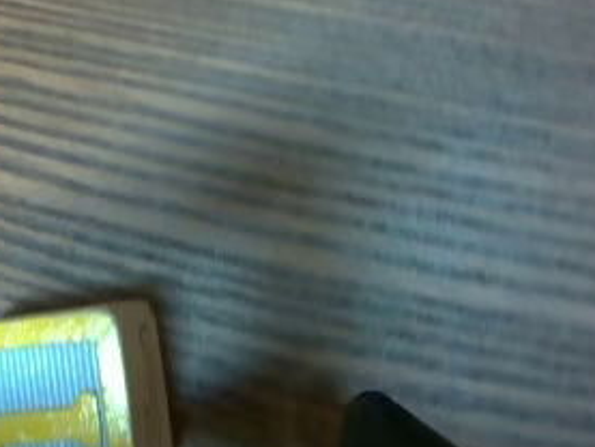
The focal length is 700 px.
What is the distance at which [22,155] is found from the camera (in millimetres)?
126

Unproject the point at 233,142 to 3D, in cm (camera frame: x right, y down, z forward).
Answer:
(-1.2, -1.5, 12.8)

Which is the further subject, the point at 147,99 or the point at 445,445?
the point at 147,99

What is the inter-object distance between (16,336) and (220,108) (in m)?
0.057

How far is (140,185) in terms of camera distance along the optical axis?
0.127 m

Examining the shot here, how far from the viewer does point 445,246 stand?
0.128 meters

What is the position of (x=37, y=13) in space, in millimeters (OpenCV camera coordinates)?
(-51, -41, 128)

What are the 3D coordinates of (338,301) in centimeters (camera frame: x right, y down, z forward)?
(0.6, 1.3, 12.7)

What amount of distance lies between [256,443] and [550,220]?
0.062 metres

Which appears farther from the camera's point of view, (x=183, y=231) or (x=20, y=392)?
(x=183, y=231)

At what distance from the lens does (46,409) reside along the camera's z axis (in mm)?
92

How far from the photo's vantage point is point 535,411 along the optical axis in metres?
0.127

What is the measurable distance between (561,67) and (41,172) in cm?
9.4

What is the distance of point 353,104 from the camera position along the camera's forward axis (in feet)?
0.424

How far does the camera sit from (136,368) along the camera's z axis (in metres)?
0.102

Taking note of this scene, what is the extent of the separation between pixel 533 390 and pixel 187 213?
64mm

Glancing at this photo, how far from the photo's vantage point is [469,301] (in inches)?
5.03

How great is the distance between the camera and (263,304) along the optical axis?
12.6cm

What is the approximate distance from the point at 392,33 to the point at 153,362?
72 mm

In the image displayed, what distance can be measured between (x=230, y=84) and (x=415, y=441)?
0.234 feet

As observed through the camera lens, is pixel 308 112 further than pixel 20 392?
Yes
